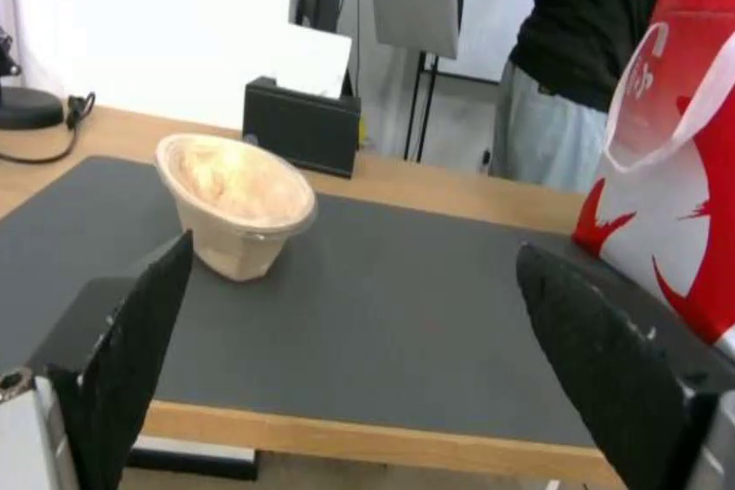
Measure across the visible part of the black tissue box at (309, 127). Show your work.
Actual span ≈ 19.6 cm
Edges: (244, 113), (357, 139)
Apparent span = √((357 - 244)² + (139 - 113)²) = 116 px
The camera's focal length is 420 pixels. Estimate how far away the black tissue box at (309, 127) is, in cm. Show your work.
Depth = focal length · actual span / apparent span = 420 · 19.6 / 116 = 71.0 cm
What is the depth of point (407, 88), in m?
3.341
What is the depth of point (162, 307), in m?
0.109
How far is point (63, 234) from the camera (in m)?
0.413
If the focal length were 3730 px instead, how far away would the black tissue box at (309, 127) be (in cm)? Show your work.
Depth = focal length · actual span / apparent span = 3730 · 19.6 / 116 = 630.2 cm
